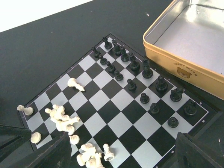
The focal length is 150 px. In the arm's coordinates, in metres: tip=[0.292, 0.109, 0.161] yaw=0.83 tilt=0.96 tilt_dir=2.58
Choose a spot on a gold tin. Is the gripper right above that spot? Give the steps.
Gold tin: pixel (188, 69)
Where the gripper would land: (146, 156)
Error right in the image ≈ 0.078 m
Error up in the image ≈ 0.122 m
Image right, in the arm's axes = (cos(yaw), sin(yaw)) = (cos(0.83), sin(0.83)) = (0.675, 0.738)
Image up, in the arm's axes = (-sin(yaw), cos(yaw)) = (-0.738, 0.675)
Move = error right * image right + error up * image up = 0.078 * (0.675, 0.738) + 0.122 * (-0.738, 0.675) = (-0.037, 0.140) m
New position = tip + move = (0.292, 0.109) + (-0.037, 0.140) = (0.255, 0.249) m
Distance to move = sqrt((-0.037)^2 + 0.140^2) = 0.145 m
Lined up (within 0.02 m)? 0.145 >= 0.02, so no
